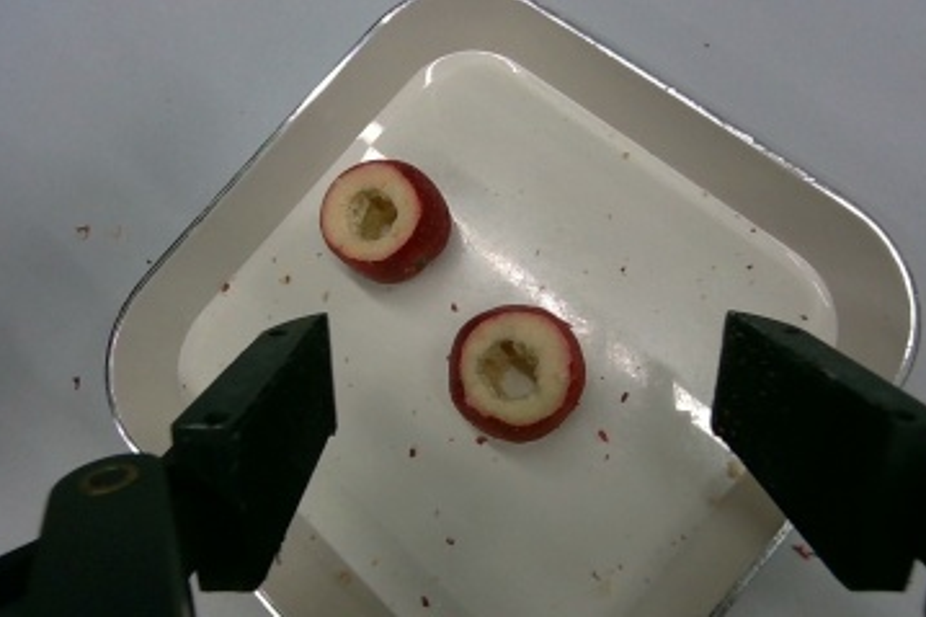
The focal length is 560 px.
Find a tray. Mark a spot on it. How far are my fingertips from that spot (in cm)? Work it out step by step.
Where the fingertips would meet: pixel (517, 339), depth ≈ 11.2 cm
Tray: pixel (640, 223), depth ≈ 14.4 cm
Ahead = object depth - fingertip depth = 14.4 - 11.2 = 3.2 cm
Right of the fingertips ≈ 3.4 cm
Down from the fingertips ≈ -2.8 cm
Total distance = sqrt(ahead^2 + right^2 + down^2) = sqrt(3.2^2 + 3.4^2 + (-2.8)^2) = 5.4 cm
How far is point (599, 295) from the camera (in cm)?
14.1
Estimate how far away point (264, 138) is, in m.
0.170
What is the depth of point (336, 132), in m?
0.159
